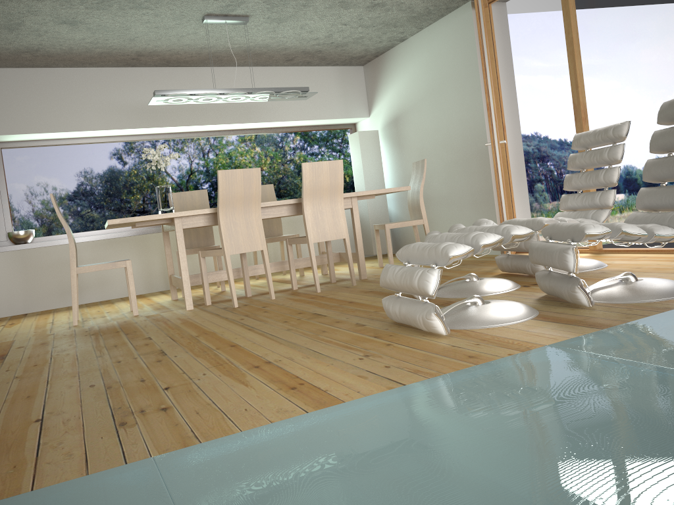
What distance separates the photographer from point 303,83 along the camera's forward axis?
7.17 metres

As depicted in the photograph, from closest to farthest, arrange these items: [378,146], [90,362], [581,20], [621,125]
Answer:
[90,362] < [621,125] < [581,20] < [378,146]

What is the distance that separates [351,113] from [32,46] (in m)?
3.66

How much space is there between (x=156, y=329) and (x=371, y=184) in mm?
3852

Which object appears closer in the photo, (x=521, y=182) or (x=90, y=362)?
(x=90, y=362)

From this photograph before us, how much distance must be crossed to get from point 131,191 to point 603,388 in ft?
19.7

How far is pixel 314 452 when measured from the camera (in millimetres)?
1459

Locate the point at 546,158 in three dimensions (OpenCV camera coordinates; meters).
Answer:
(6.99, -2.57, 19.45)

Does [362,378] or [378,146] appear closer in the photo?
[362,378]

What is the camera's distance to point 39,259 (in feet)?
19.3

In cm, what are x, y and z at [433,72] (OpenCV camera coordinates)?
(103, -173, 622)

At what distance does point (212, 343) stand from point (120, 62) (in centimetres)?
419

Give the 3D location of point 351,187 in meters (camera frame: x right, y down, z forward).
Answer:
(0.19, -0.64, 7.90)

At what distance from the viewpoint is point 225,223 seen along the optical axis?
171 inches

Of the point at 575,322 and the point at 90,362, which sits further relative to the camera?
the point at 90,362

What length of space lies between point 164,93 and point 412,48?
2929 millimetres

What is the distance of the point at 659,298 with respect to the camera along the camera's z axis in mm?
2697

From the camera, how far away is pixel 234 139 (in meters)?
7.22

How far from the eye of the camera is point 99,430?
1.85 meters

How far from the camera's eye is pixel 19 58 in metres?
5.58

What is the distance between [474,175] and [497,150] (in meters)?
1.08

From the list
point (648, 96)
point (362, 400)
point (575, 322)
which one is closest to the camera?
point (362, 400)

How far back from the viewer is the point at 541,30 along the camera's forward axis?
19.4m
